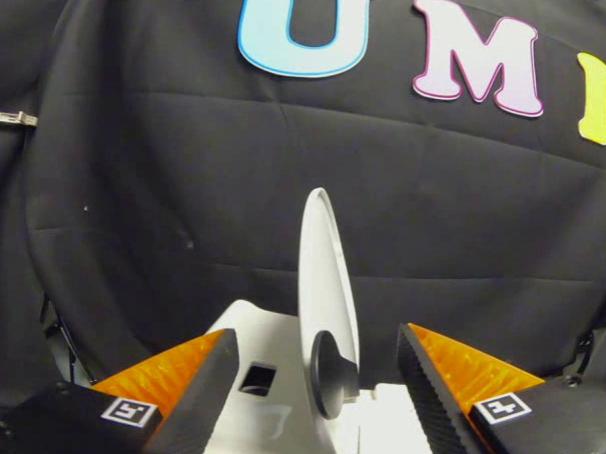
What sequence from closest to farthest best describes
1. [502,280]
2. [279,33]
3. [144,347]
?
1. [279,33]
2. [502,280]
3. [144,347]

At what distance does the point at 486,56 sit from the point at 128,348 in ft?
4.24

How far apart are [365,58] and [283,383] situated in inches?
27.38

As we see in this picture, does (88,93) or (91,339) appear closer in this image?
(88,93)

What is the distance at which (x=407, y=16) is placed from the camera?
1.901ft

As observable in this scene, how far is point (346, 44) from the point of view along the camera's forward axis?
0.60 metres

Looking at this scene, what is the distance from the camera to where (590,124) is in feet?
2.03

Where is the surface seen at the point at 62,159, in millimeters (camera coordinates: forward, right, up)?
(634, -596, 171)

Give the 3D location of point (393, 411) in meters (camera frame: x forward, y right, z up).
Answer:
(0.440, 0.138, -0.349)

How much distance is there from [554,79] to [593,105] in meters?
0.18

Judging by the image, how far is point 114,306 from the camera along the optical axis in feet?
2.48

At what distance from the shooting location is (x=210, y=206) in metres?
0.67

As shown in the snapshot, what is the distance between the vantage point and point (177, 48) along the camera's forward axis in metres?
0.59

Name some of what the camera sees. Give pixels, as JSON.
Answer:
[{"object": "toilet lid", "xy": [325, 276]}]

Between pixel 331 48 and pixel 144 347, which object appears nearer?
pixel 331 48

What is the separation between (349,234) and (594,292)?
0.88m

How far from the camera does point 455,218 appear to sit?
68.6cm

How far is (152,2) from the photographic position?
55.8 centimetres
